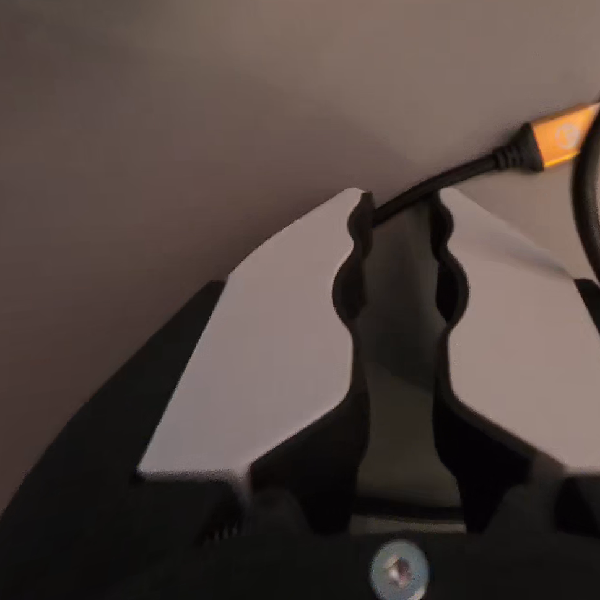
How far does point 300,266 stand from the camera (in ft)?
0.333

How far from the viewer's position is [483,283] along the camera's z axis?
0.295ft

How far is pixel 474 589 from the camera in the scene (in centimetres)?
5.1

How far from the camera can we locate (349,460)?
0.082 meters

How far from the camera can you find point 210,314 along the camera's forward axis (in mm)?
95

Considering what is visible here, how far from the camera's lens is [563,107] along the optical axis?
0.130m

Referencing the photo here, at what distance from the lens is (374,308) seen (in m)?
0.145

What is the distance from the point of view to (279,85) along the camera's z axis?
5.81 inches

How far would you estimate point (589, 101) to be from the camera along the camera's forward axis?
0.421 feet
